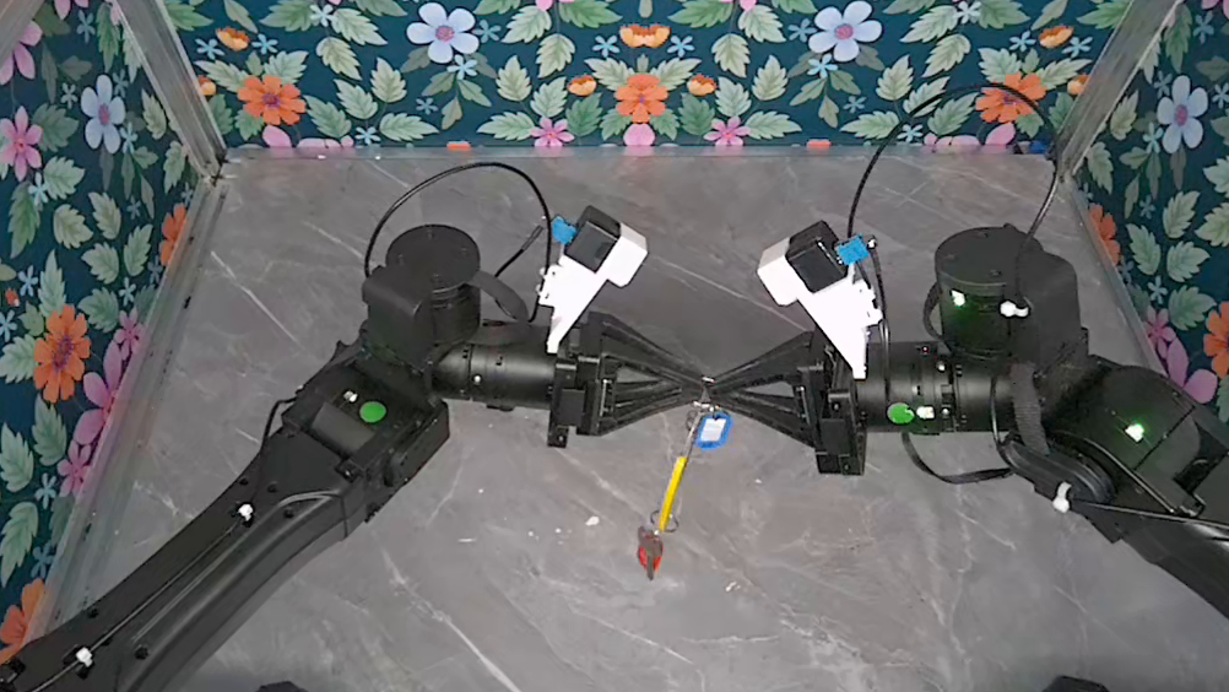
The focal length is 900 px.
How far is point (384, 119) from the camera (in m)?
1.228
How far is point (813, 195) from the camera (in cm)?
120.0
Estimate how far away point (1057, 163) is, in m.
1.248
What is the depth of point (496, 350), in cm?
58.9
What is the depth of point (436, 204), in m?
1.178
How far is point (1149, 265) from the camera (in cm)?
110.4
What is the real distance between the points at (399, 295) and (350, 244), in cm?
64.0
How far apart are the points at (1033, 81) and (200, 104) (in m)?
1.101
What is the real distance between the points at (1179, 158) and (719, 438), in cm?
74.9
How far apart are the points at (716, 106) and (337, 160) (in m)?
0.525
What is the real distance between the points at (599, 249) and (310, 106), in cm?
76.5
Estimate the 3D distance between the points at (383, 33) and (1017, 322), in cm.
85.5
